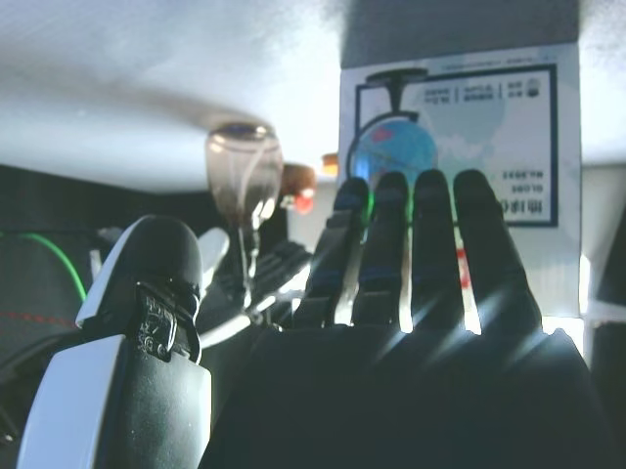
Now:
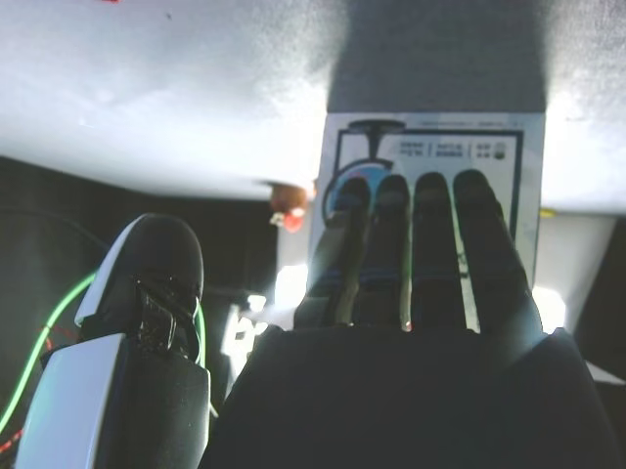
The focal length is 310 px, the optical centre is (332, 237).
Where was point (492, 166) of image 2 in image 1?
[526, 105]
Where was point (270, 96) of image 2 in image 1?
[281, 54]
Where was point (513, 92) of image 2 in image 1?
[545, 19]
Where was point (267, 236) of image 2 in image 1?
[277, 221]
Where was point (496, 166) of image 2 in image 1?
[530, 104]
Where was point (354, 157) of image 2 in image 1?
[376, 113]
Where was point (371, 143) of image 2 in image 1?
[392, 95]
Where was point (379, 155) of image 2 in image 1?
[402, 107]
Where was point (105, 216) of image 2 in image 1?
[110, 218]
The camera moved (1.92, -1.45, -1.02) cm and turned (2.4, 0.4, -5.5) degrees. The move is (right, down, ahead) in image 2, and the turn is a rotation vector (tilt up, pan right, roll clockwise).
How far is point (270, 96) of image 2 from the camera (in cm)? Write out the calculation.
Match in image 1: (281, 54)
Lens distortion: small
Without the rotation = (281, 54) rotated by (-2.4, -0.4, 5.5) degrees = (297, 67)
Disparity in y = 67 − 96 = -29 px
Pixels from centre = 67 − 237 = -170 px
Depth = (focal length × move down − pixels from centre × move ahead) / disparity = (310 × (-1.45) − (-170) × (-1.02)) / (-29) = (-449.5 − 173.4) / (-29) = -622.9 / (-29) = 21.5 cm
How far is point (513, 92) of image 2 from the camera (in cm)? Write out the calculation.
Match in image 1: (545, 19)
Lens distortion: too large to triangulate
Depth by eye ≈ 17.0 cm
